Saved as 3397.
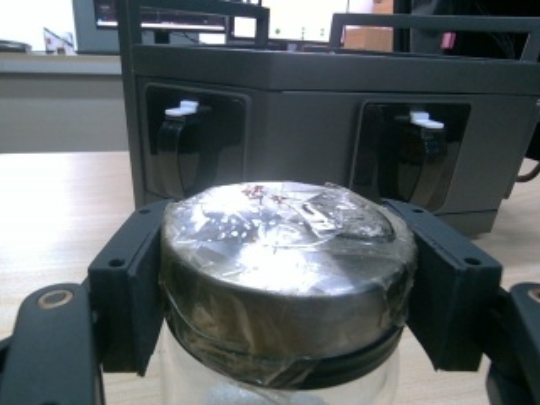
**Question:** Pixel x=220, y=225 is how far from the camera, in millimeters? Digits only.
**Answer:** 82

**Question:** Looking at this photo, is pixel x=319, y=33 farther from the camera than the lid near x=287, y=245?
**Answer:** yes

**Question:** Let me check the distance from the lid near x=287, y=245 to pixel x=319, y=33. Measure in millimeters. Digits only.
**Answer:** 2033

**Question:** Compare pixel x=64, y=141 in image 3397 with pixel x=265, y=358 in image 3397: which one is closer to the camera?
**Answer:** pixel x=265, y=358 in image 3397

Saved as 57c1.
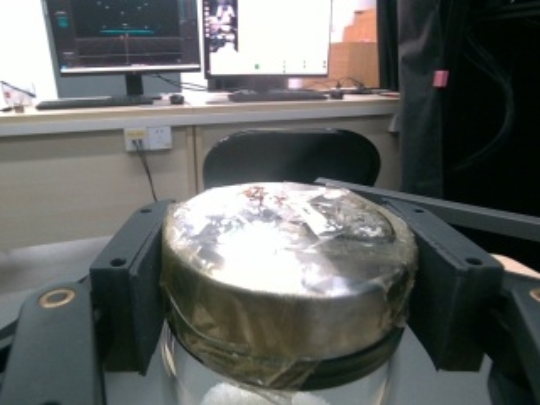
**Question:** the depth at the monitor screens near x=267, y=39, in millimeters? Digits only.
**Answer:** 1694

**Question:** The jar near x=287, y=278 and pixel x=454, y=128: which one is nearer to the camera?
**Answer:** jar near x=287, y=278

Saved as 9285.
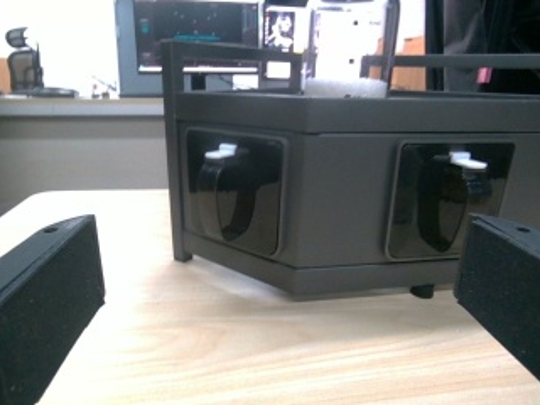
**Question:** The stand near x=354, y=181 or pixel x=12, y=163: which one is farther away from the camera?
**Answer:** pixel x=12, y=163

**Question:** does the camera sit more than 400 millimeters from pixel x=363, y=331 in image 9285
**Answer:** no

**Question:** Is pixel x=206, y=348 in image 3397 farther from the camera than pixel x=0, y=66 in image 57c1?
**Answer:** no

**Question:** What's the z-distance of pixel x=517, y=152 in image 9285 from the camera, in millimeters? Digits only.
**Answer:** 215

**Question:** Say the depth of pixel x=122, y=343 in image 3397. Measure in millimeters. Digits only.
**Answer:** 70

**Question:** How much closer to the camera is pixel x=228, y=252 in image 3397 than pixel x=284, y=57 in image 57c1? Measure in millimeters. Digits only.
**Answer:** 1672

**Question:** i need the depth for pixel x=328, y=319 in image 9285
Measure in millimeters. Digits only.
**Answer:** 199

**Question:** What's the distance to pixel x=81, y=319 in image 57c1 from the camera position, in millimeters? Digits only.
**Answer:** 58

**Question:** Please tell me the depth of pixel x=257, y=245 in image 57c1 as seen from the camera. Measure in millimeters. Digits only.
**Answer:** 75

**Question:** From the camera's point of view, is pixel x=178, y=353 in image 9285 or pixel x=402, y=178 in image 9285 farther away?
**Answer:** pixel x=402, y=178 in image 9285

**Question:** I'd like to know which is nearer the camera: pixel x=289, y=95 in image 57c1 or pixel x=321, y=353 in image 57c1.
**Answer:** pixel x=321, y=353 in image 57c1

